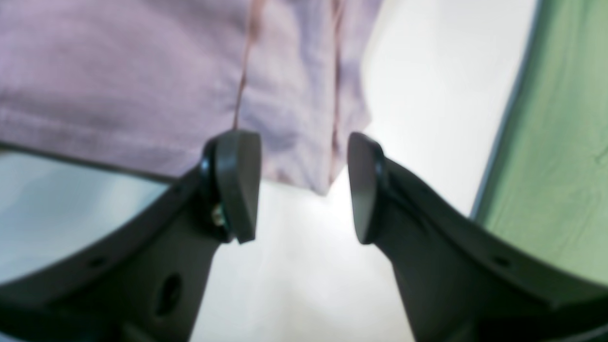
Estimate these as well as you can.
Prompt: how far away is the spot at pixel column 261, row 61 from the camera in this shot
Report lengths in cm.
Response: About 14.3 centimetres from the camera.

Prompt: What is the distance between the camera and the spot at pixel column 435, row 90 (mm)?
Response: About 182 millimetres from the camera.

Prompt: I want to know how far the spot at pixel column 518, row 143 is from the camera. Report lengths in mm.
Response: Maybe 210 millimetres.

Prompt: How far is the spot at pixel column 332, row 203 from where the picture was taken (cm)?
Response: Looks like 17.3 centimetres.

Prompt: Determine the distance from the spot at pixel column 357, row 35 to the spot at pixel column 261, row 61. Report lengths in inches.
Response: Straight line: 2.4 inches.

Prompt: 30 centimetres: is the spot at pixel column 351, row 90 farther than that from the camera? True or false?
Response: false

